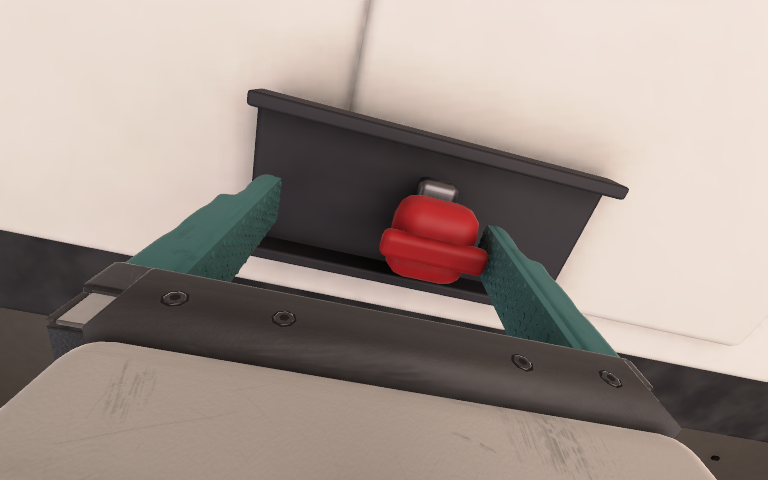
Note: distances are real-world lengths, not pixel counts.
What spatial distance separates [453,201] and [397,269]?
1.99 inches

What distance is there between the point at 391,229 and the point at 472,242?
0.139 ft

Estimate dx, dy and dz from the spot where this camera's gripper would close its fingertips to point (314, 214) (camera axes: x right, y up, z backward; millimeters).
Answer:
(-44, 7, -36)

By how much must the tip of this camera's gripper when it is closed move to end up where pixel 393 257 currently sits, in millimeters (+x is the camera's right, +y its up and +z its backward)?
(6, -18, 17)

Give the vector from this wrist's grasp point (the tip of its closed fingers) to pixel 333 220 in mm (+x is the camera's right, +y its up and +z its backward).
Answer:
(-32, 3, -38)

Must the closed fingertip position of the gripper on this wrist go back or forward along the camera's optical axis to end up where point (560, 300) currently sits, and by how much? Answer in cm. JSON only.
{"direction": "back", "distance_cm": 6.0}

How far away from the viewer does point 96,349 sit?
51 mm

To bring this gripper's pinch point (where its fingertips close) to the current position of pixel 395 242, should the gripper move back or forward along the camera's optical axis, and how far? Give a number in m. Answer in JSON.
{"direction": "back", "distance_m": 0.022}

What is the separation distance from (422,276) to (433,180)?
0.177ft

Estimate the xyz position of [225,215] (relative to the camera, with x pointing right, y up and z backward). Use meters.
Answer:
(-0.057, 0.009, -0.122)

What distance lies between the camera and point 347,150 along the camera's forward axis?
204mm

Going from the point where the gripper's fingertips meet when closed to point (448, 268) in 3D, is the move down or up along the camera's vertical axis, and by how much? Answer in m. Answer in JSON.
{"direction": "down", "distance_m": 0.024}

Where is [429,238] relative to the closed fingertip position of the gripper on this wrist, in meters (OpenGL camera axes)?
(0.023, -0.009, 0.017)

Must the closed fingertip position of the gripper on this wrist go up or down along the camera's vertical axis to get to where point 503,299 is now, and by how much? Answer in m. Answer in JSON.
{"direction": "down", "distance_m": 0.036}

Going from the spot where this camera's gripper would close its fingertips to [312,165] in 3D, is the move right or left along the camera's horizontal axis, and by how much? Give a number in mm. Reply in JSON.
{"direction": "left", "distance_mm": 43}

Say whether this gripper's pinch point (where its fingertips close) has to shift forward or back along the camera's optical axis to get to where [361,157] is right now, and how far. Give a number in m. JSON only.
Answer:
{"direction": "forward", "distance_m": 0.020}

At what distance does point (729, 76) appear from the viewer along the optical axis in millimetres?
195

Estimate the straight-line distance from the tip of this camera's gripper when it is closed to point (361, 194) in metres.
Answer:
0.038

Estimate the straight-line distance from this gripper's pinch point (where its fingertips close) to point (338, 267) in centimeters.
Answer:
5.2

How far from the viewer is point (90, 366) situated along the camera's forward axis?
48 millimetres
